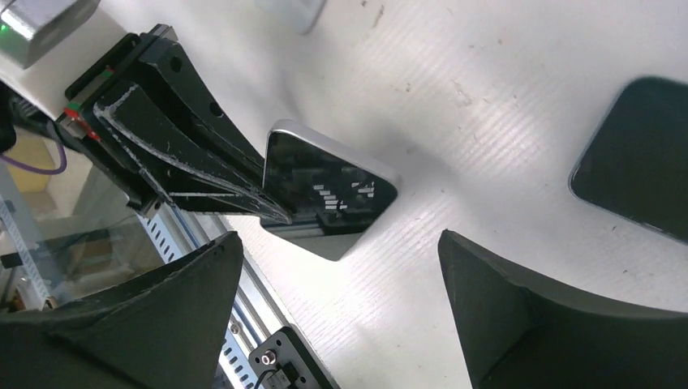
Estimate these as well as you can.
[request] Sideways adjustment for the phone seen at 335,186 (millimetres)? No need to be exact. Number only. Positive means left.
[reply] 4
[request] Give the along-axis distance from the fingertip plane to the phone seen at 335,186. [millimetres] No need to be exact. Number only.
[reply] 47
